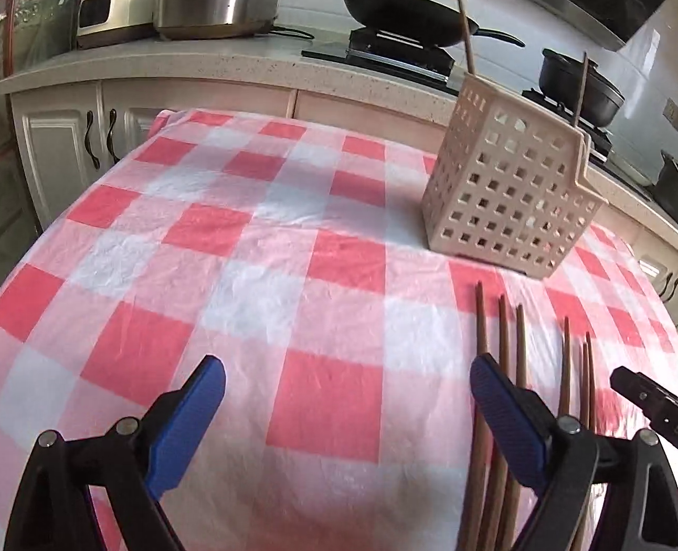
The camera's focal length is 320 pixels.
pixel (277,271) depth estimate (mm):
219
estimated depth of pixel (580,120) (mm):
547
pixel (536,83) distance from viewpoint (mm):
777
